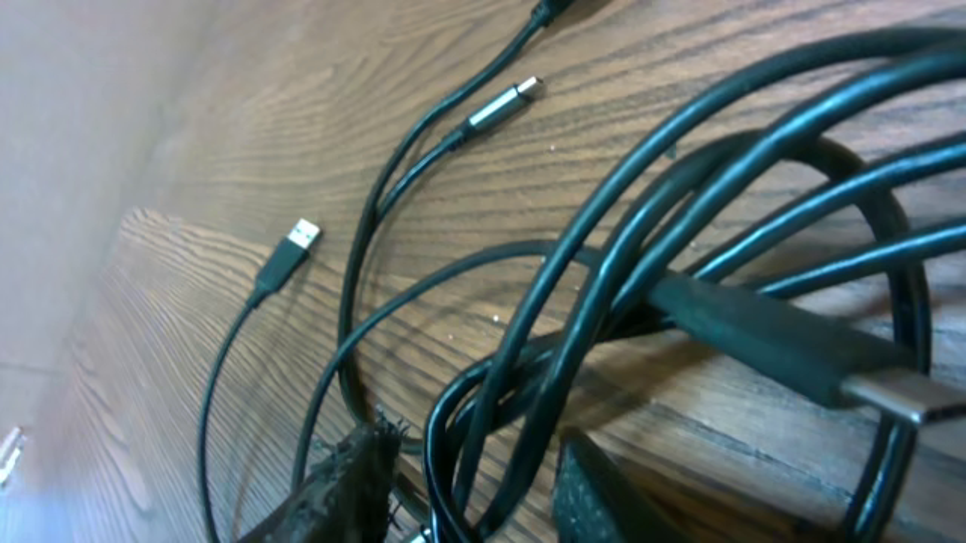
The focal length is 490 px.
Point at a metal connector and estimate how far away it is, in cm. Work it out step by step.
Pixel: (518, 97)
Endpoints: (472, 127), (541, 81)
Apparent size = √((541 − 472)² + (127 − 81)²) = 83 px
Physical size ≈ 3.0 cm
Distance from the camera = focal length × physical size / apparent size = 490 × 3.0 / 83 = 17.7 cm
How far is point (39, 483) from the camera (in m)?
0.47
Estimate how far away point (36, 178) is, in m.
0.59
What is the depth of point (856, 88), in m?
0.07
